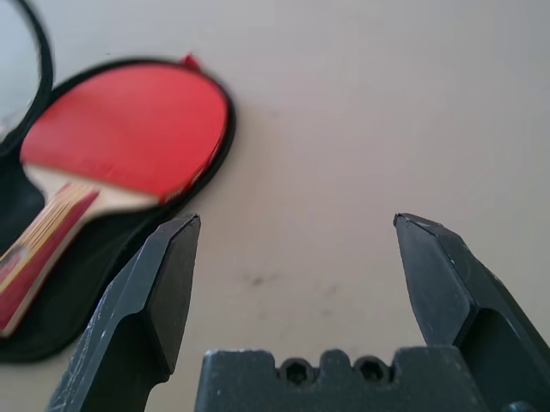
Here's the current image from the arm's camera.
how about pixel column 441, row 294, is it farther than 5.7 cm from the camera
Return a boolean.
true
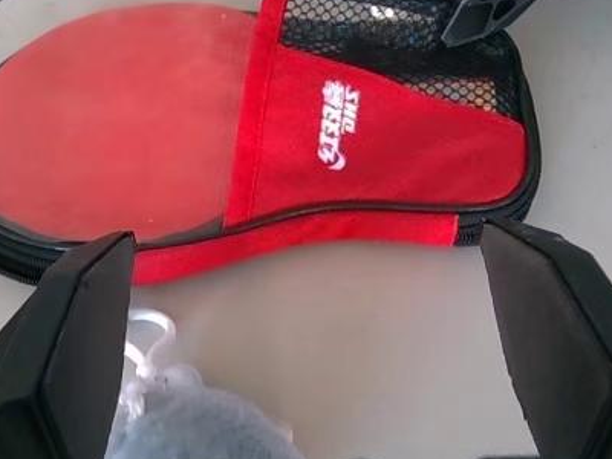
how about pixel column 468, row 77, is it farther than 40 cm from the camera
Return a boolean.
false
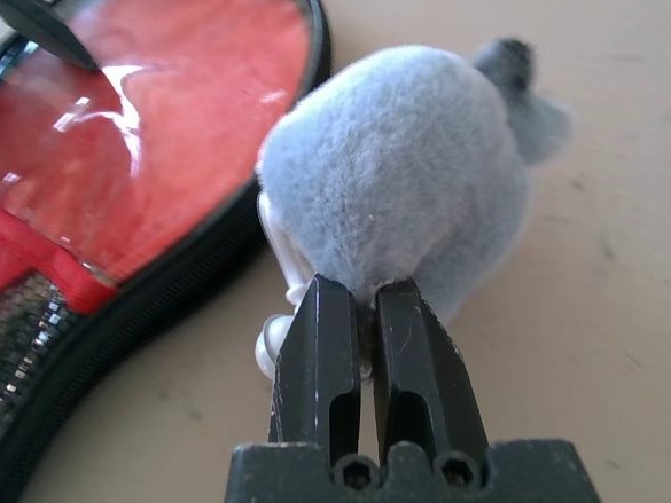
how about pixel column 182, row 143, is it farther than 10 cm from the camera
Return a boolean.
true
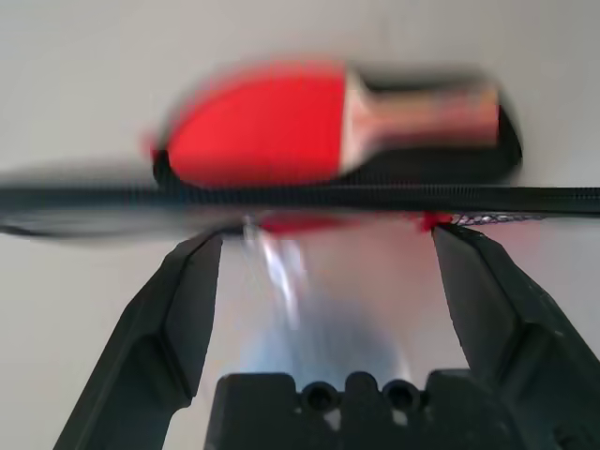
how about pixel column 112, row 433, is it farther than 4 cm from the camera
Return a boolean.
true
